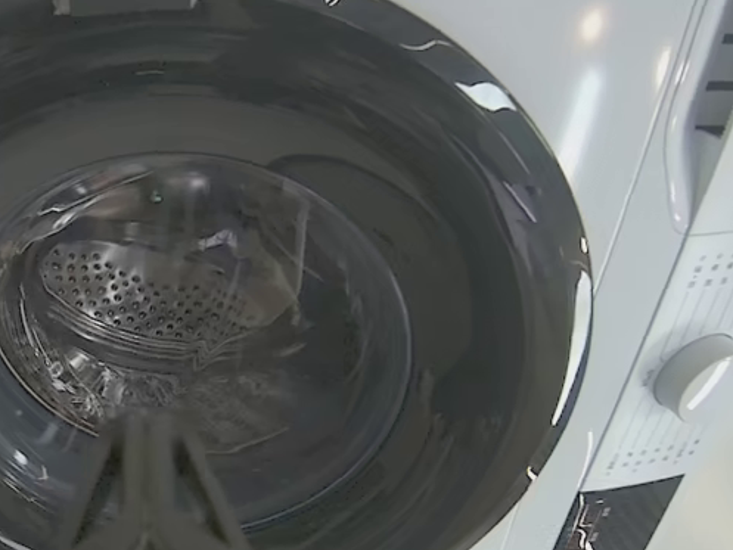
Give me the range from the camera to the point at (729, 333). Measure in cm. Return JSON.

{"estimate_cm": 51.1}

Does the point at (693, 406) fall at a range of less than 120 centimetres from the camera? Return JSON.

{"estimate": true}

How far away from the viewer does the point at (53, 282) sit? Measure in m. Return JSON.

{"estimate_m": 0.433}

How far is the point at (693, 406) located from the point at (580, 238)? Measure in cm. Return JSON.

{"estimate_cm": 16.0}

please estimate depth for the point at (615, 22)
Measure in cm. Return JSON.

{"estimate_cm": 39.0}

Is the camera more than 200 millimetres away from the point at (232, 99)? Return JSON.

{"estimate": true}

